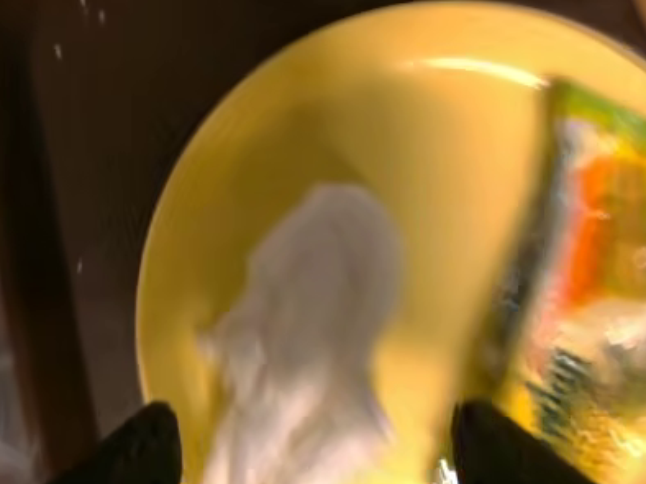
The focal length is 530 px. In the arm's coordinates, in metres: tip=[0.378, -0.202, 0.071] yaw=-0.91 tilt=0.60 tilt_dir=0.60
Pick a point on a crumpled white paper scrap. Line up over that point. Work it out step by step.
Crumpled white paper scrap: pixel (307, 338)
Going straight down, the gripper lands at: (302, 394)
Gap right in the picture: about 0.001 m
Gap up in the picture: about 0.014 m
Picture right, in the arm's axes = (cos(yaw), sin(yaw)) = (cos(-0.91), sin(-0.91)) = (0.614, -0.790)
Picture up, in the arm's axes = (-sin(yaw), cos(yaw)) = (0.790, 0.614)
Move = gap right * picture right + gap up * picture up = 0.001 * (0.614, -0.790) + 0.014 * (0.790, 0.614) = (0.012, 0.008) m
Goal = tip + move = (0.378, -0.202) + (0.012, 0.008) = (0.390, -0.194) m
Distance to move = sqrt(0.012^2 + 0.008^2) = 0.014 m
Already lined up (within 0.02 m)? 0.014 < 0.02, so yes
